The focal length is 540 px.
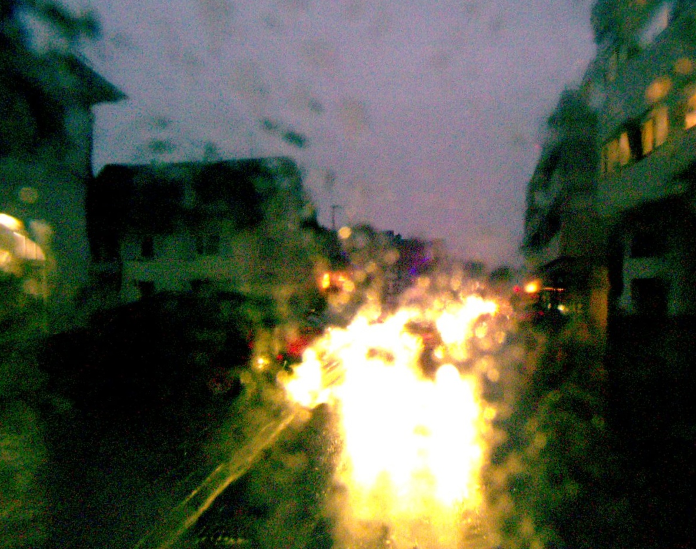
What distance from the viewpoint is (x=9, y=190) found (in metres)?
12.6

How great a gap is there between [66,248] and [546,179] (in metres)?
26.9

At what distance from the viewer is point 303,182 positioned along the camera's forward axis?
34.8 metres

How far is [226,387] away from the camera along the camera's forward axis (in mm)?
8509

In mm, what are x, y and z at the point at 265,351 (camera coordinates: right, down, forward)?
(-1301, 1270, 8915)

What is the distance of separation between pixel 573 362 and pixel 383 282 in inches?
1547

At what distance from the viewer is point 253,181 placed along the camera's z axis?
106ft

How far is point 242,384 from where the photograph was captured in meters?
8.65

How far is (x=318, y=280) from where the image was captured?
39.6 metres

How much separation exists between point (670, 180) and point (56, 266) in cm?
1534

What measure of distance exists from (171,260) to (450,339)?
20.0 m

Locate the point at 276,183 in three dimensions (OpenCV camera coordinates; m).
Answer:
(-3.93, -5.11, 31.54)

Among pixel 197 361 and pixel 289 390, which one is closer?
pixel 197 361

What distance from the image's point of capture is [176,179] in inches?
1345

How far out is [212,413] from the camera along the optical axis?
831 cm

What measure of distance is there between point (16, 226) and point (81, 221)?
8.49 feet

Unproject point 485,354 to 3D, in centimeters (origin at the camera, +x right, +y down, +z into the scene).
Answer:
(432, 248, 1623)

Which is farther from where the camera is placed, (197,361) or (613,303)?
(613,303)

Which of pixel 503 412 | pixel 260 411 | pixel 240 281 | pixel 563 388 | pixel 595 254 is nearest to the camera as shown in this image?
pixel 503 412

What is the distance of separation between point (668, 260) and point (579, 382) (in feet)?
21.0

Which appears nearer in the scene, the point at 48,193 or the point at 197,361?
the point at 197,361

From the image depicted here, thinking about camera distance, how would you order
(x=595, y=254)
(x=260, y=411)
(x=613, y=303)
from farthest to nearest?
(x=595, y=254) > (x=613, y=303) > (x=260, y=411)

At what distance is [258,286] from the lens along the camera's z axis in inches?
1168
